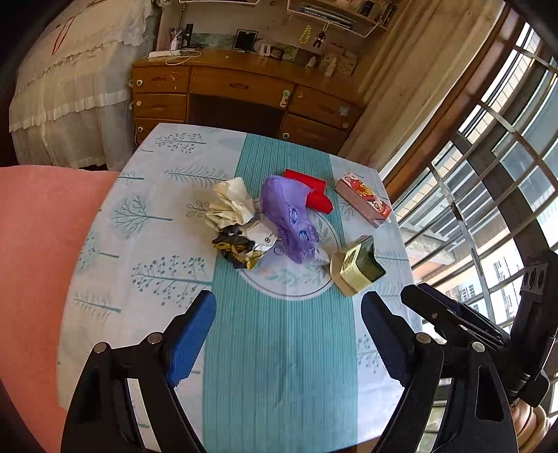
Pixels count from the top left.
Operator: Give the pixel coordinates of a pink box. If it isn't there, say "none".
Robot: 363,200
Operator: How far does the camera sit from the table located at 279,348? No need to be exact. If it isn't there, say "none".
Robot: 28cm or so.
Operator: How much distance separates the camera from the spot at 119,178? No need to be exact.
Robot: Roughly 33cm.
Operator: Give a pixel on a red packet, and its distance along the optical axis in cm. If it isn't there, say "none".
Robot: 314,192, 40cm
Operator: Does this frame include the purple plastic bag?
Robot: yes
